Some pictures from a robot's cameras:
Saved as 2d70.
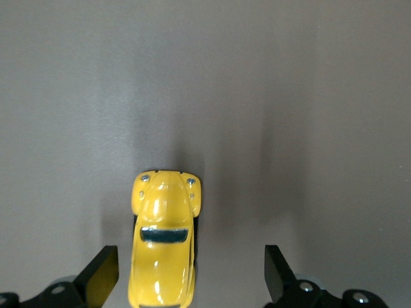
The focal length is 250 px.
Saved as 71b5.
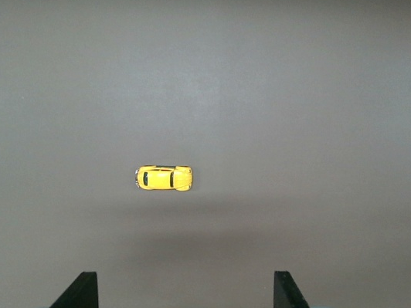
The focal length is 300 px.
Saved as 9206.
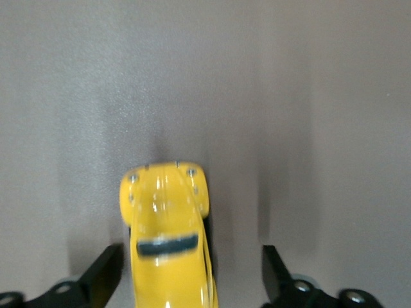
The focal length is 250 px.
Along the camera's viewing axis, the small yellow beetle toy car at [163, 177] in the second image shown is 566 millimeters out.
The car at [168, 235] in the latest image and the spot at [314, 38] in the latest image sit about 151 millimeters from each other.
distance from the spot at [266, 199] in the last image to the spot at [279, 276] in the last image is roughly 54 millimeters
